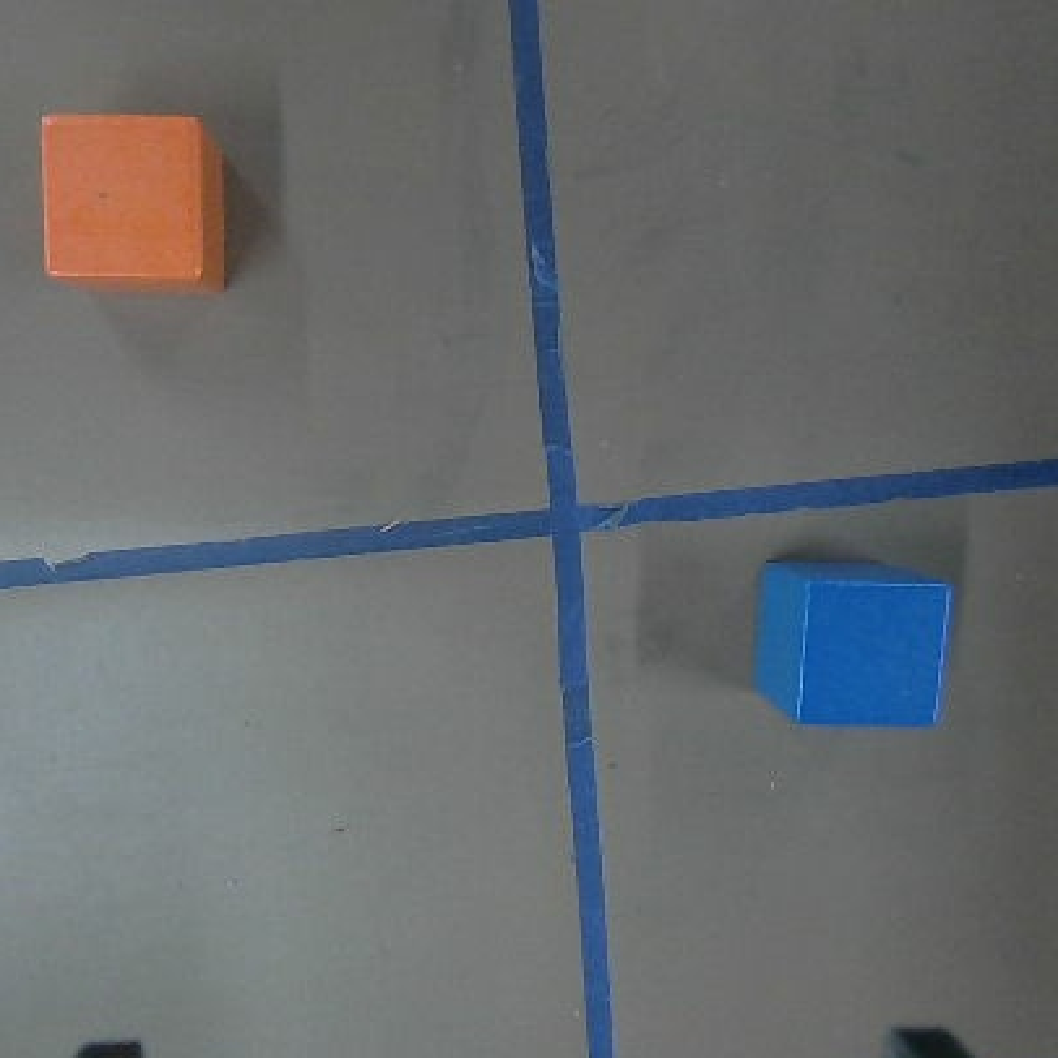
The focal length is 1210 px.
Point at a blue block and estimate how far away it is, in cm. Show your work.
Position in the image: (856, 637)
Opposite edges: (760, 639), (944, 649)
Span in pixels = sqrt((944 - 760)^2 + (649 - 639)^2) = 184 px
Physical span: about 6.2 cm
Distance from the camera = focal length * physical span / span in pixels = 1210 * 6.2 / 184 = 40.8 cm
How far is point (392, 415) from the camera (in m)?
0.435
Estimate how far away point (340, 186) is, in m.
0.421
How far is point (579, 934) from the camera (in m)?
0.469
